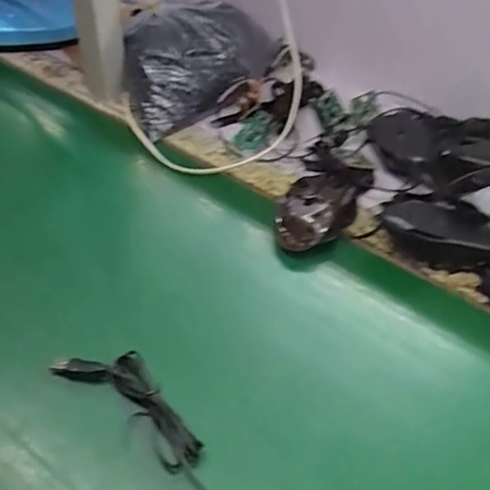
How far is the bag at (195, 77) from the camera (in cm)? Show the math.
Endpoints: (124, 46), (279, 46)
Real size: about 20.5 cm
Apparent size = 279 - 124 = 155 px
Focal length: about 530 px
Depth = focal length * real size / apparent size = 530 * 20.5 / 155 = 70.1 cm
